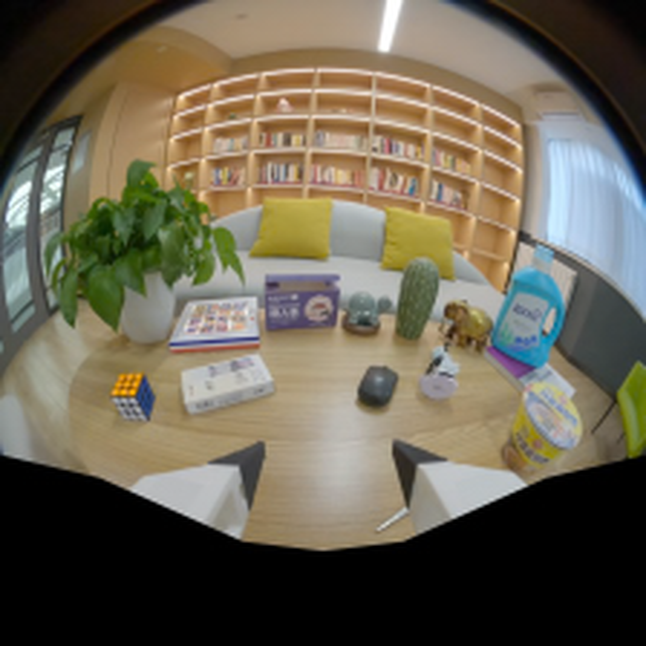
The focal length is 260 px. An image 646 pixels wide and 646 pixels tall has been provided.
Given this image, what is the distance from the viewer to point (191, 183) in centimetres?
221.9

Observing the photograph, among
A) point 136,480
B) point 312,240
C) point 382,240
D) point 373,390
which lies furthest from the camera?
point 382,240

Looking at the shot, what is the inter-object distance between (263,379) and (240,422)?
0.078 meters

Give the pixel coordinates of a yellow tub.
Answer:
[543, 431]

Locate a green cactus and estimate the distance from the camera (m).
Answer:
(416, 298), 0.497 m

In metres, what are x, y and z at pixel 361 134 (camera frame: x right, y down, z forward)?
(0.395, -1.948, 1.996)

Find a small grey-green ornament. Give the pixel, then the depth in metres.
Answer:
[361,312], 0.543 metres

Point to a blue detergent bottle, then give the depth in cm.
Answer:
[529,310], 41.2 cm

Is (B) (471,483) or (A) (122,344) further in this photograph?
(A) (122,344)

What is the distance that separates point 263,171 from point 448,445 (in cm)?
273.3

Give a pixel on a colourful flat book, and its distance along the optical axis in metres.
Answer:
(217, 321), 0.520 metres

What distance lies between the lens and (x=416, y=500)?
0.091m

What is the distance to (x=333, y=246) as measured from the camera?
1.376m

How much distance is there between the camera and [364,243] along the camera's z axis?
1344 mm

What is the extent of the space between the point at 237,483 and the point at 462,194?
293.6 centimetres

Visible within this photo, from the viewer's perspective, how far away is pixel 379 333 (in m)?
0.575

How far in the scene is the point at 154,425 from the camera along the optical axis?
0.292 m

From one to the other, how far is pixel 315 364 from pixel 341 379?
0.059 meters

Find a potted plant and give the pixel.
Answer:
[136, 252]

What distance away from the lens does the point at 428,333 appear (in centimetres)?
58.7

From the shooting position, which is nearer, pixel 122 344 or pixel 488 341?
pixel 122 344

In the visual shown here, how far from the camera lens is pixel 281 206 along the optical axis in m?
1.241

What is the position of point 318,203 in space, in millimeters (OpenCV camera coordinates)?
(-24, -653, 1246)
